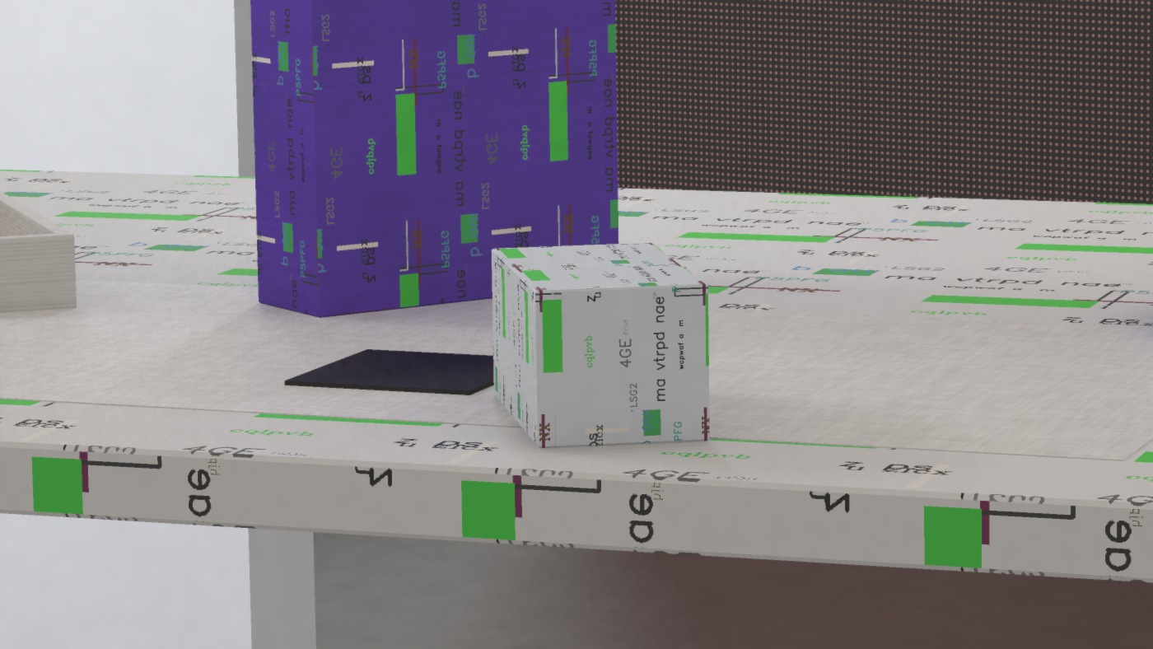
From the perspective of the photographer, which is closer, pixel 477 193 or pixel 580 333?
pixel 580 333

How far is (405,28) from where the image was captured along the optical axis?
2.018 metres

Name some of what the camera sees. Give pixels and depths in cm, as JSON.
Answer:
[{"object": "tile", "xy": [403, 372], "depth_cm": 184.5}]

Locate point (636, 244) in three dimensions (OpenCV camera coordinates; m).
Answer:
(0.025, -0.034, 1.792)

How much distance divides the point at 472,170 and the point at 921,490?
514mm

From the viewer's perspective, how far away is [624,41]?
6.136 metres

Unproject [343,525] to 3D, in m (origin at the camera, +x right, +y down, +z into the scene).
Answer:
(-0.091, 0.078, 1.665)

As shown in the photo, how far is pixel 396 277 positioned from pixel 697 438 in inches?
14.85

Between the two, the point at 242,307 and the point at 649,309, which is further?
the point at 242,307

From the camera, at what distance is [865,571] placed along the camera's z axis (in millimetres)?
5398

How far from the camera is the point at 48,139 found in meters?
3.552

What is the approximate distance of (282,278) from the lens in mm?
2038

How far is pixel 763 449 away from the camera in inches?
65.80

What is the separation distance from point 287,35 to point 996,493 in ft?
1.830

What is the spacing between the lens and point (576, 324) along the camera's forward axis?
1671 mm

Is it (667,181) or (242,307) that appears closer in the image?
(242,307)

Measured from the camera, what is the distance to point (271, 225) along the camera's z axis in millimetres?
2042

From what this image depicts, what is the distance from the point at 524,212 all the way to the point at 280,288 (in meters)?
0.125
